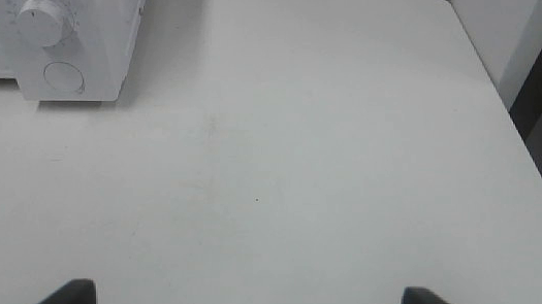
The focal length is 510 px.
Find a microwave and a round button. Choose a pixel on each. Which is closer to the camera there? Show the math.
Microwave: at (48, 23), depth ≈ 42.6 cm
Round button: at (63, 75), depth ≈ 48.2 cm
Comparison: 42.6 < 48.2
Closer: microwave
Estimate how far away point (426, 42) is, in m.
0.605
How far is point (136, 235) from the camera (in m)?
0.416
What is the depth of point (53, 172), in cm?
46.1
